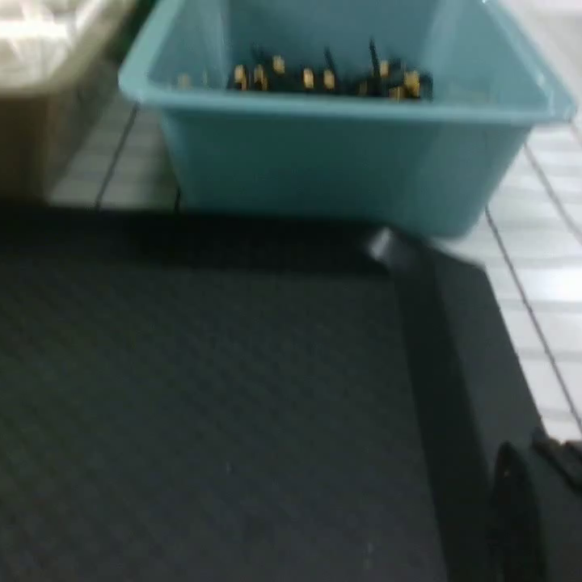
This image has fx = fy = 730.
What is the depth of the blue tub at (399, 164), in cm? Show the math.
Actual span ≈ 20.4 cm
Opposite edges: (162, 118), (570, 118)
Span in pixels = 570 - 162 = 408 px
Distance from the camera = focal length · actual span / span in pixels = 730 · 20.4 / 408 = 36.5 cm
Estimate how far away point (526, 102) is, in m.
0.41
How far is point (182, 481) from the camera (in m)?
0.28
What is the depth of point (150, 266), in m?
0.40
